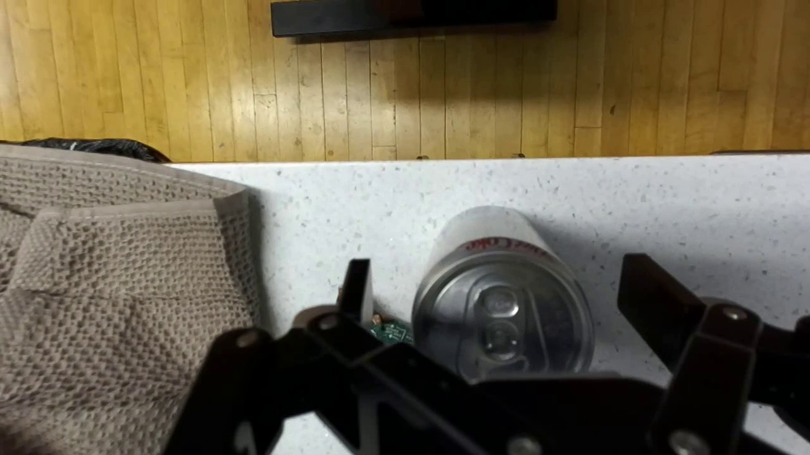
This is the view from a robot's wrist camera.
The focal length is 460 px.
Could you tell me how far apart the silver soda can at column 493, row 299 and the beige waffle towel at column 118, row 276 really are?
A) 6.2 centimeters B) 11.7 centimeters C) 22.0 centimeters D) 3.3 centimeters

C

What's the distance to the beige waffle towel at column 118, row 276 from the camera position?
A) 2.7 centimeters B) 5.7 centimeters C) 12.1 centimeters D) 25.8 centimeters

D

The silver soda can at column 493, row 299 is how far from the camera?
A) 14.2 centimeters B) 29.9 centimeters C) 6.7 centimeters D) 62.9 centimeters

A

